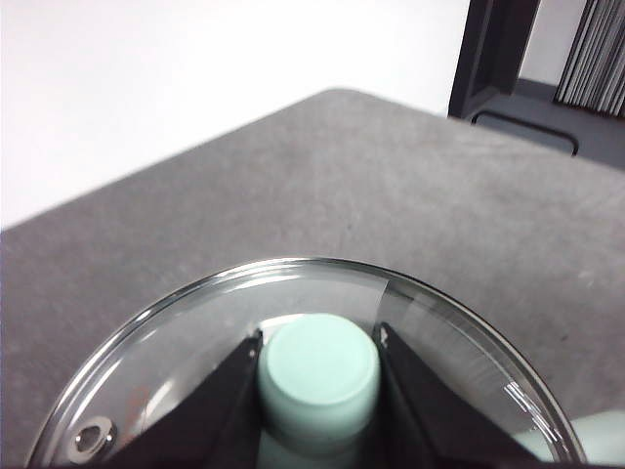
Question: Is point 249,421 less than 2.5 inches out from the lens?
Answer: no

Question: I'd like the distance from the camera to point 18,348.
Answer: approximately 14.7 inches

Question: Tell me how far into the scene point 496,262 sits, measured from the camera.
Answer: approximately 19.1 inches

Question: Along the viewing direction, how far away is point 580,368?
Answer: approximately 14.9 inches

